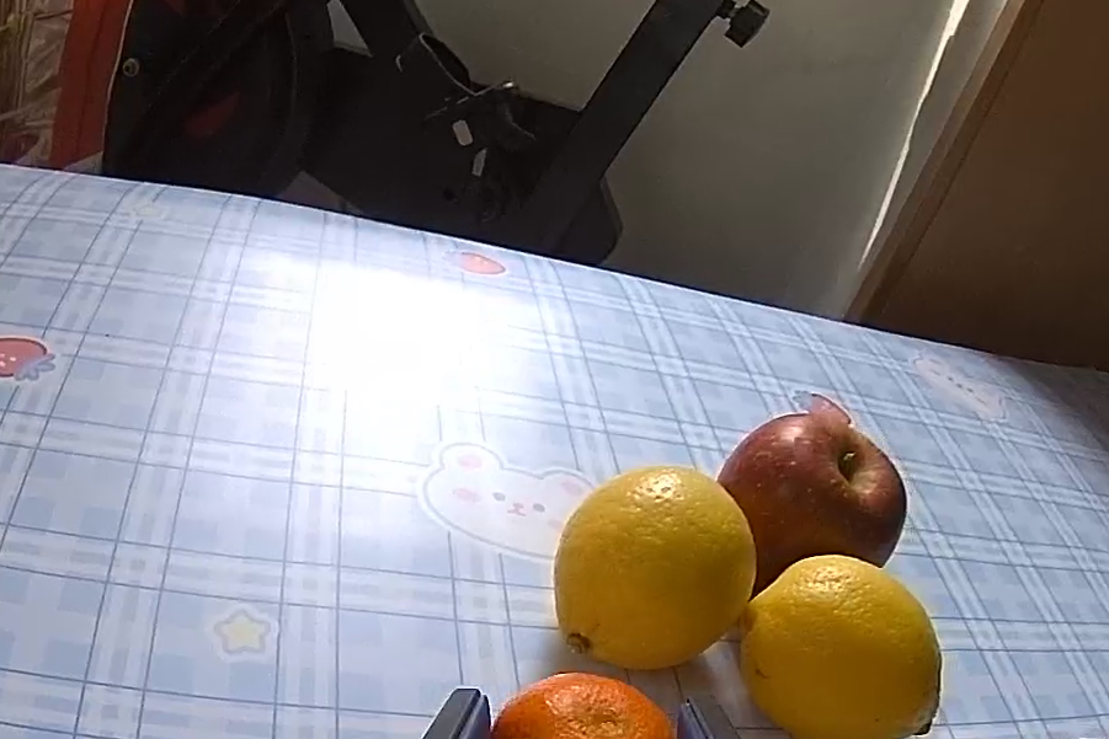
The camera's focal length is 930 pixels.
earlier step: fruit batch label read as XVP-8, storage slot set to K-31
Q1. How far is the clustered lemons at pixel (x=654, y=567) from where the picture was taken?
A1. 0.246 metres.

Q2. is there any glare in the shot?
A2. yeah, a bright patch on the tabletop

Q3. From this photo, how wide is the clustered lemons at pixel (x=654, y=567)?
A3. 0.058 metres.

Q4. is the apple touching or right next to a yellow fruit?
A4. yes, it is

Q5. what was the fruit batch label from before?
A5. XVP-8

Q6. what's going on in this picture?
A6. a gripper is at an orange citrus fruit on a blue checked tabletop, with two lemons and a red apple close by and some dark equipment in the background.

